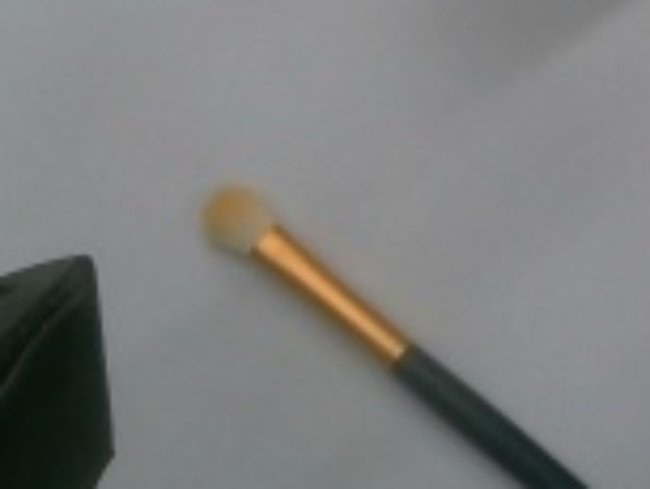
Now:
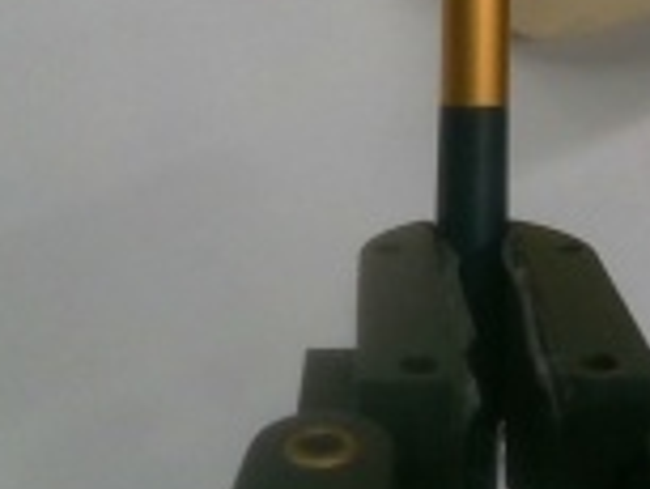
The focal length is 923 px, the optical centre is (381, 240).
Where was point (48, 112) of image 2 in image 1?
[53, 117]
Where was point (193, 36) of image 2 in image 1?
out of view
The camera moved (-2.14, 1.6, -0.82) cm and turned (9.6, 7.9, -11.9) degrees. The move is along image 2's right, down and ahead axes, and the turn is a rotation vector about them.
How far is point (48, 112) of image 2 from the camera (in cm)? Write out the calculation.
Same point in image 1: (53, 117)
Lens distortion: small
Corrected for the turn = (53, 117) rotated by (-9.6, -7.9, 11.9) degrees = (-73, 188)
Shift in x = -73 − 48 = -121 px
Pixels from centre = -73 − 381 = -454 px
Depth = (focal length × move right − pixels from centre × move ahead) ÷ shift = (923 × (-2.14) − (-454) × (-0.82)) ÷ (-121) = (-1975.22 − 372.28) ÷ (-121) = -2347.5 ÷ (-121) = 19.4 cm
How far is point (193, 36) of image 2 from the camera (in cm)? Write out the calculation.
Same point in image 1: out of view, so can't triangulate
Estimated depth ≈ 21.0 cm
